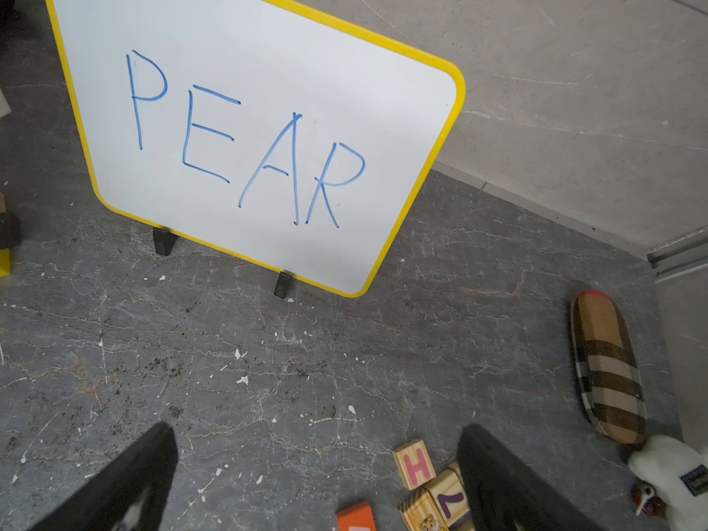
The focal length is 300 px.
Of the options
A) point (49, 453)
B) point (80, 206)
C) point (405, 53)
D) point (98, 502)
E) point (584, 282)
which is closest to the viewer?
point (98, 502)

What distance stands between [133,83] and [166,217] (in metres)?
0.12

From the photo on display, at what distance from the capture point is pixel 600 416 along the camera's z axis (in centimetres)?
34.8

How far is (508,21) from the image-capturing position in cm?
33.9

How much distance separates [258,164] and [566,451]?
0.42 m

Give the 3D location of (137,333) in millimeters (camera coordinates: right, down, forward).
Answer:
(-213, 62, 271)

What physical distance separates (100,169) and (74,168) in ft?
0.31

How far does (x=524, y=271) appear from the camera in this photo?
435 millimetres

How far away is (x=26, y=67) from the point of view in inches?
13.63

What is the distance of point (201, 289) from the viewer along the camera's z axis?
0.30m

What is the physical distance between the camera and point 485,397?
1.141 ft

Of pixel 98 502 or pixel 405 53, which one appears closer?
pixel 98 502

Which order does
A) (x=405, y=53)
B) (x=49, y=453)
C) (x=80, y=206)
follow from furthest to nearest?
(x=80, y=206), (x=49, y=453), (x=405, y=53)

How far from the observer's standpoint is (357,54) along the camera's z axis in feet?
0.65

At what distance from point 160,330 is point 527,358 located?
0.41 metres

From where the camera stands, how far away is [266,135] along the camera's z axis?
233 millimetres

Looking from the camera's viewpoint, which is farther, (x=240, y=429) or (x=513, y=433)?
(x=513, y=433)

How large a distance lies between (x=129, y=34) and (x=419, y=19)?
29.9cm

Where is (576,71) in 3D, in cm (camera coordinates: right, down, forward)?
(24.6, -20.3, 36.4)

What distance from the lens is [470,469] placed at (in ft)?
0.30

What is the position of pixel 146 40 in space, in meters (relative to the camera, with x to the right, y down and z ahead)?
(-0.150, -0.152, 0.200)

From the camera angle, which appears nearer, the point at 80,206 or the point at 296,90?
the point at 296,90

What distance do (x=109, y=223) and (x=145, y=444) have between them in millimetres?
325
